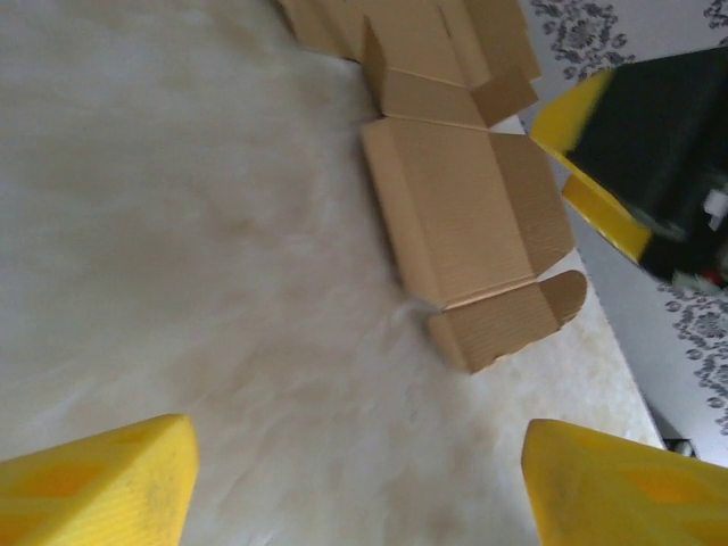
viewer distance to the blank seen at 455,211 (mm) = 365
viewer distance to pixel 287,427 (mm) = 224
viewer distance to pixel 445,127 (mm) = 390
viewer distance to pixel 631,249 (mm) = 256
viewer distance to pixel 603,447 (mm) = 77
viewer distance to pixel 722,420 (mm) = 505
